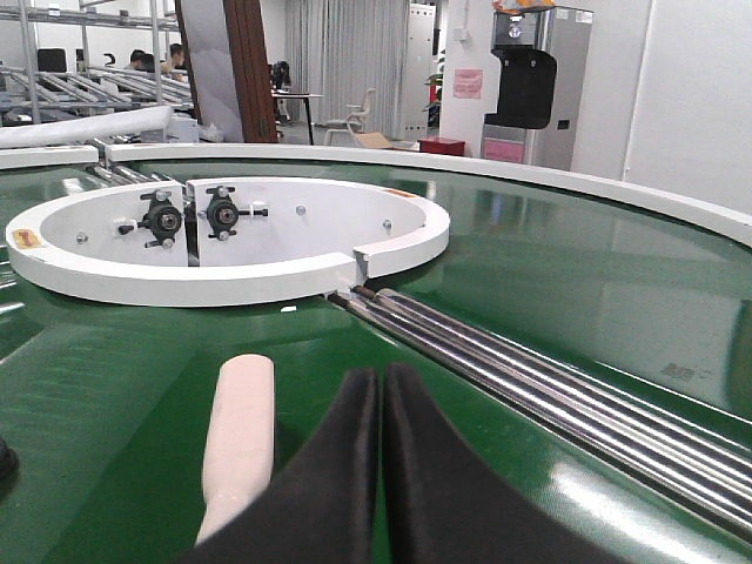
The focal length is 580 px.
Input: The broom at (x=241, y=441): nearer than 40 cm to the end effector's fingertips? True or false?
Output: true
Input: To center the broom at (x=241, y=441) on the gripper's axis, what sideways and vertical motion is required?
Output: left by 7.4 cm, down by 13.7 cm
